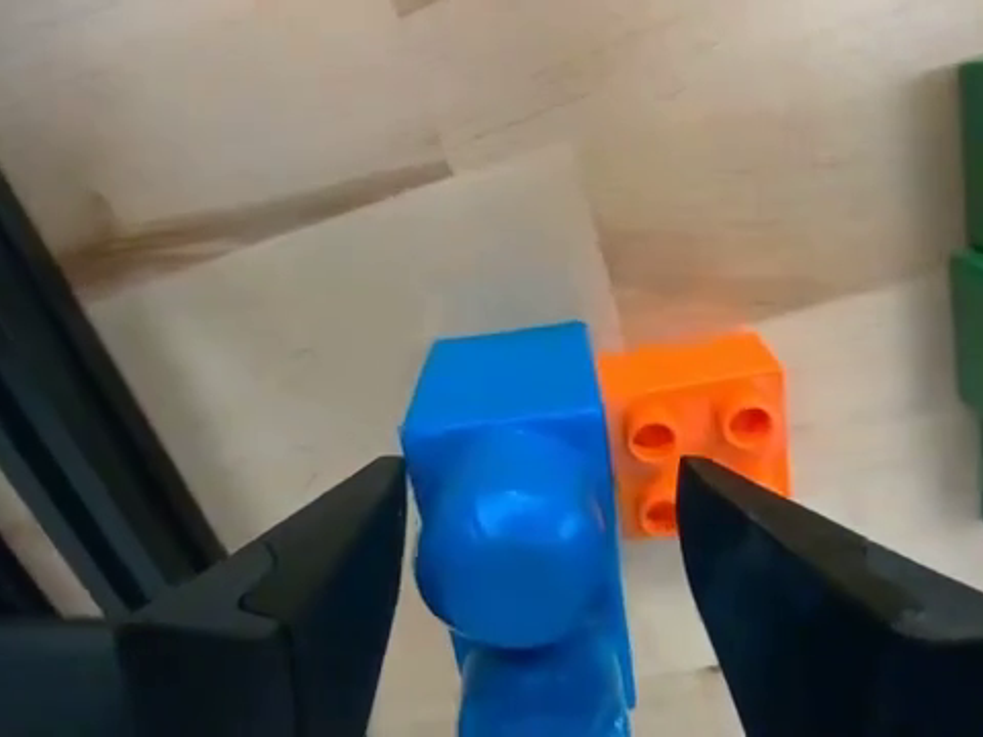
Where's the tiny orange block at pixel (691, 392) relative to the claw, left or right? right
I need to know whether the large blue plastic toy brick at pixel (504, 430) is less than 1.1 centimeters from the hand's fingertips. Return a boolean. false
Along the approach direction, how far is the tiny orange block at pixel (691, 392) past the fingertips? about 0.012 meters
